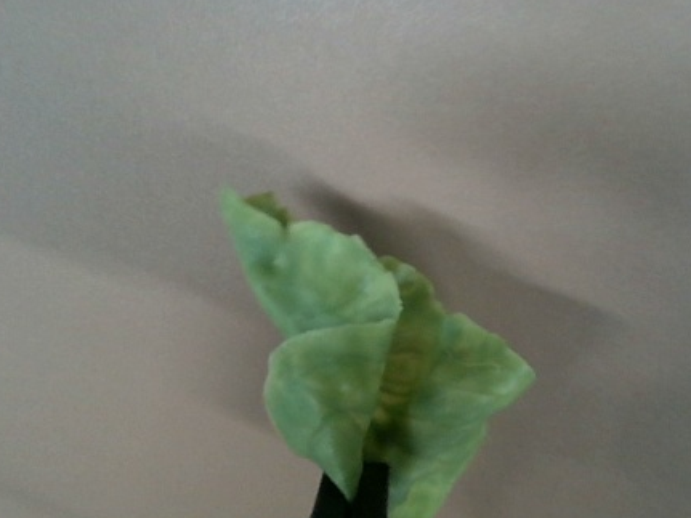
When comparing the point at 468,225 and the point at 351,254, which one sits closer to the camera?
the point at 351,254

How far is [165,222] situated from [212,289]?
0.101ft

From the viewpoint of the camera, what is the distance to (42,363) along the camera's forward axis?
0.279 metres

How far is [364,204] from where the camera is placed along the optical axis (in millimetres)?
219

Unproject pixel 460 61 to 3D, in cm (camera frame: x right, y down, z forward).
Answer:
(3.6, -6.2, 19.5)

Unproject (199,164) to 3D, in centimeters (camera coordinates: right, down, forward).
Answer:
(-5.2, -3.4, 22.8)

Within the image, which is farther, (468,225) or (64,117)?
(64,117)

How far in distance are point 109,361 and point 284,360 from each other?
0.497 feet

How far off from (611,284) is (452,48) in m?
0.095

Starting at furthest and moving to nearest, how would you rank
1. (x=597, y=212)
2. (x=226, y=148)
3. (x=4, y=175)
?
(x=4, y=175) → (x=226, y=148) → (x=597, y=212)

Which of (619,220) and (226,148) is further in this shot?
(226,148)

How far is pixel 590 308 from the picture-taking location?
0.211 metres

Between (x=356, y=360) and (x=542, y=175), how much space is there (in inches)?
3.82

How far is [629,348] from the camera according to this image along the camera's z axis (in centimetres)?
21.3

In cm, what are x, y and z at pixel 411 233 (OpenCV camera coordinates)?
(2.3, -0.9, 21.8)

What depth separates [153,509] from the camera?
29.6cm

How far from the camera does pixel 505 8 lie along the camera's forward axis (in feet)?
0.614

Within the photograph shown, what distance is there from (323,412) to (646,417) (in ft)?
0.467

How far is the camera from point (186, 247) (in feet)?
0.793

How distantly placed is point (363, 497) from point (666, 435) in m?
0.144

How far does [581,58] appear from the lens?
0.612ft

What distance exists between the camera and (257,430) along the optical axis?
265mm

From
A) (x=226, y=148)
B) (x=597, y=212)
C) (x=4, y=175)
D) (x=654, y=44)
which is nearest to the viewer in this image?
(x=654, y=44)
